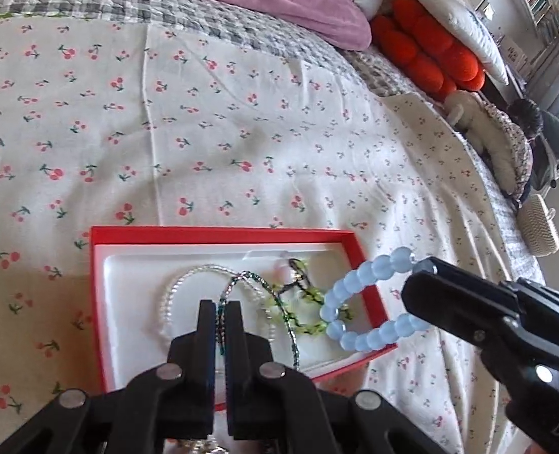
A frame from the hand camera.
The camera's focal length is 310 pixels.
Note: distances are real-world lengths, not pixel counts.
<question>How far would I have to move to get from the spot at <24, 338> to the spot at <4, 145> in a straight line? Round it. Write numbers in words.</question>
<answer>fifteen centimetres</answer>
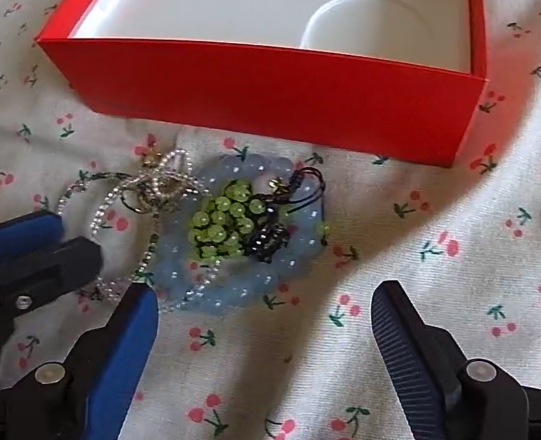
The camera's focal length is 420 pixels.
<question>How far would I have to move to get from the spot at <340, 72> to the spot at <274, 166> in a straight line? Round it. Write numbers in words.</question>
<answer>six centimetres</answer>
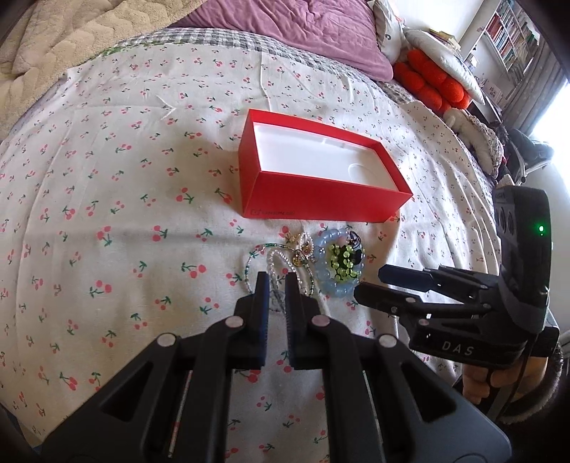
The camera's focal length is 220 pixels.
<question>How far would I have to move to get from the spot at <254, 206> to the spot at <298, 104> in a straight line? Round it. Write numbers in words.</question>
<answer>twenty-four centimetres</answer>
